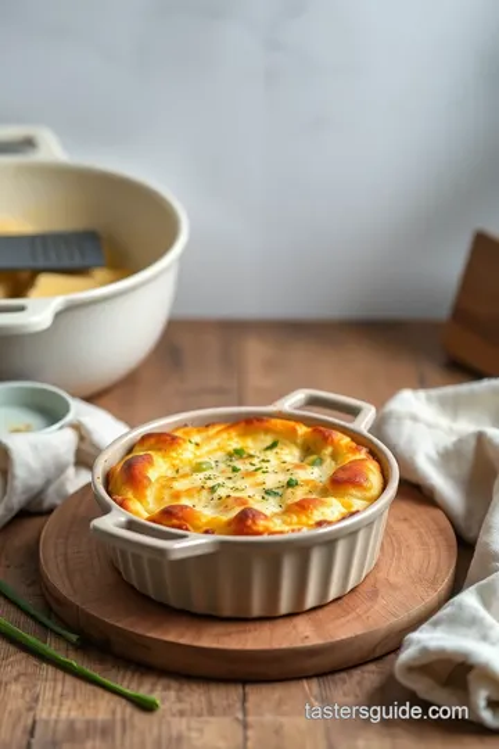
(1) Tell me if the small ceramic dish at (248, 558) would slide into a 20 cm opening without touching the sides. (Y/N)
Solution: Y
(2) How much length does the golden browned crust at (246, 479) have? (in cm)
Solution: 13.9 cm
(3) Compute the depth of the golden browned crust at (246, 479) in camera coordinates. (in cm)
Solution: 106.0 cm
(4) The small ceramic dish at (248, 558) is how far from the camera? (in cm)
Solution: 100.1 cm
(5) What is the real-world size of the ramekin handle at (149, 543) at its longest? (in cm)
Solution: 6.1 cm
